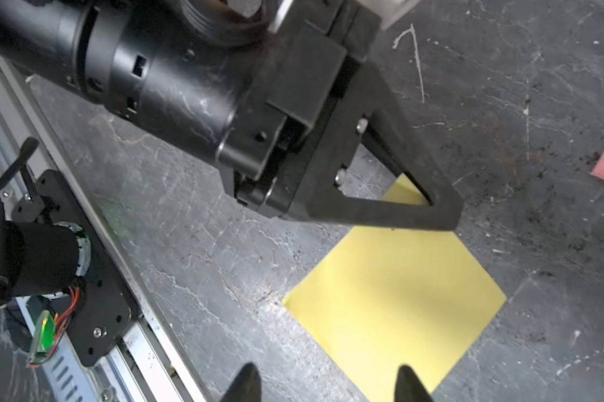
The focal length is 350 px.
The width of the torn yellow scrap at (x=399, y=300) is 8 cm.
